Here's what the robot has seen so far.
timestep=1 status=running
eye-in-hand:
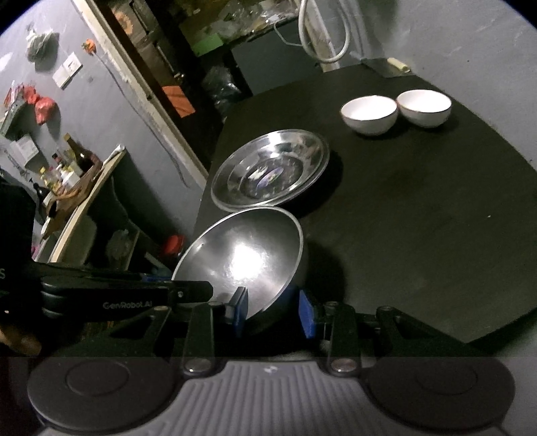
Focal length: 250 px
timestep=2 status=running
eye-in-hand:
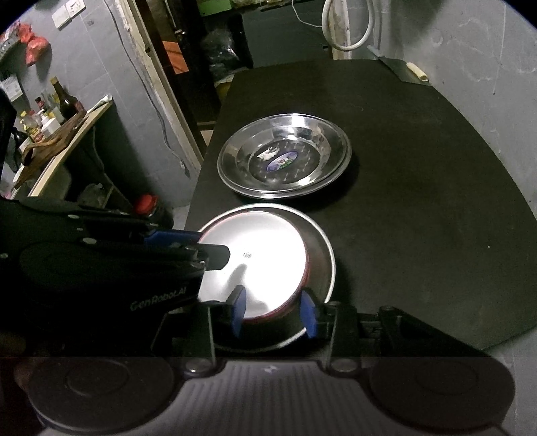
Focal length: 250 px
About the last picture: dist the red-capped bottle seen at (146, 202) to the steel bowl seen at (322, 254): 125.2 cm.
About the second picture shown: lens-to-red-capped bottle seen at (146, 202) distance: 119.2 cm.
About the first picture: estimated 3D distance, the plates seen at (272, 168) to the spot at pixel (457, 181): 24.9 cm.
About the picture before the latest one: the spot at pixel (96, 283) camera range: 11.6 cm.
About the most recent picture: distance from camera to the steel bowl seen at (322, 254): 16.7 cm.
